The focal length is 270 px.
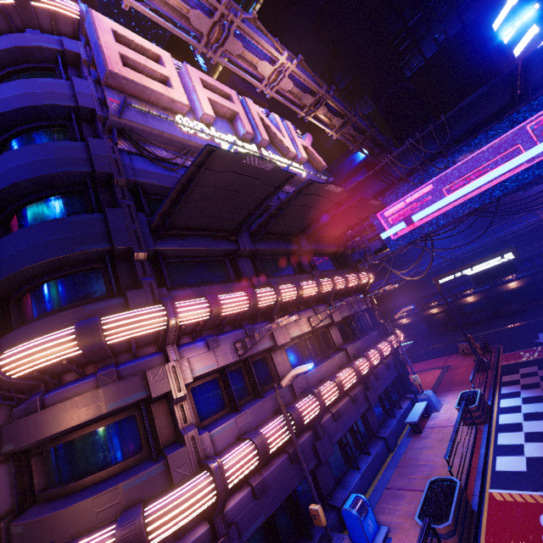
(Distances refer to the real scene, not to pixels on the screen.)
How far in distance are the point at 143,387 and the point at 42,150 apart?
28.0ft

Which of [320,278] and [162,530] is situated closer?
[162,530]

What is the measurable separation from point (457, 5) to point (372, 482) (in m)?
86.1

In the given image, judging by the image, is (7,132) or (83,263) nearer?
(83,263)

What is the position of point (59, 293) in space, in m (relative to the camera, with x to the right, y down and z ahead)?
(-6.64, 0.71, 8.52)

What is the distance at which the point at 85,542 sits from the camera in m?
5.88

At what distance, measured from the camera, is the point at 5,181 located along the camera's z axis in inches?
346

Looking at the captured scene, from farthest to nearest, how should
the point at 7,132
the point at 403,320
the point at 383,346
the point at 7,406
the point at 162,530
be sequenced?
the point at 403,320 → the point at 383,346 → the point at 7,132 → the point at 7,406 → the point at 162,530

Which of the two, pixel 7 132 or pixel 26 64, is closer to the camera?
pixel 7 132

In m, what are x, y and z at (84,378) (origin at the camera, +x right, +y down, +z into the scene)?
(-5.12, 2.94, 7.43)

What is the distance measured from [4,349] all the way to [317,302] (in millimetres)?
12639

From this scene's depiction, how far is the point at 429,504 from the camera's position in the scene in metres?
8.42

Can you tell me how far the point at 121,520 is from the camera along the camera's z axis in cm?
604

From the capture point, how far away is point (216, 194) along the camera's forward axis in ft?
32.0

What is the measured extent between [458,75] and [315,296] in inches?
3111

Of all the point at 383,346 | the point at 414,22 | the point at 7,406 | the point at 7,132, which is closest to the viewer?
the point at 7,406

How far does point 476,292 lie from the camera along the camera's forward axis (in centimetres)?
3909

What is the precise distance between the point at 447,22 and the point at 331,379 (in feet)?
272

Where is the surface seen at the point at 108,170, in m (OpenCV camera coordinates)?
(-5.79, -3.59, 9.62)

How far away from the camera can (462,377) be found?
19.7m

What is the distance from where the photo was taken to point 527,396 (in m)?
14.3

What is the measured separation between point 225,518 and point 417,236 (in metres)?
22.5

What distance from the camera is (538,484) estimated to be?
8938 millimetres
